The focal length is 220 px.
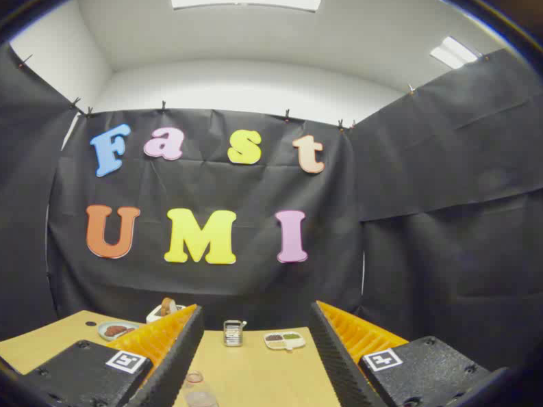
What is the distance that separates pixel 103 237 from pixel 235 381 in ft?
3.278

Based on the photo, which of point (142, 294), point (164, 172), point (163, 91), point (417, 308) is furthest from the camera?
point (163, 91)

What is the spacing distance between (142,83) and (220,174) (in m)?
1.399

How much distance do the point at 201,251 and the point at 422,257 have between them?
1022 millimetres

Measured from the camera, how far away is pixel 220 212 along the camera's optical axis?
1093 mm

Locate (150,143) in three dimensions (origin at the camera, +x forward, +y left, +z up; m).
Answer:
(1.137, 0.692, 0.415)

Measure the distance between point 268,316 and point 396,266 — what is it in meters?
0.691

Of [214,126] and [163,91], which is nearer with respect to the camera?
[214,126]

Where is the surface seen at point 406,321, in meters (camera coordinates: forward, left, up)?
(0.762, -0.647, -0.603)

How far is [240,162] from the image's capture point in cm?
121.4

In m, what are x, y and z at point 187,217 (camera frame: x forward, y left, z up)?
(1.048, 0.409, -0.077)

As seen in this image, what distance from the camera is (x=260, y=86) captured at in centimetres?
158.3

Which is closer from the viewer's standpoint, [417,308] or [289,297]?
[417,308]

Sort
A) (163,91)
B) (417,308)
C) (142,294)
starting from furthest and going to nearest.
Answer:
(163,91), (142,294), (417,308)

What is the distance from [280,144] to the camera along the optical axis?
1307 millimetres

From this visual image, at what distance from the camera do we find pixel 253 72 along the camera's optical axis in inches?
64.90

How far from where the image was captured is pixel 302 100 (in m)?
1.587

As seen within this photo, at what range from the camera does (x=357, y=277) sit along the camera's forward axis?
3.690 ft

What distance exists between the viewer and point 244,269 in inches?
40.06

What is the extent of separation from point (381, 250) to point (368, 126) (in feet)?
2.801

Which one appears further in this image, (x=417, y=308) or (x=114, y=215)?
(x=114, y=215)

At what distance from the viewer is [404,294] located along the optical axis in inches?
32.85

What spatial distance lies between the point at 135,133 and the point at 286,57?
1.644m
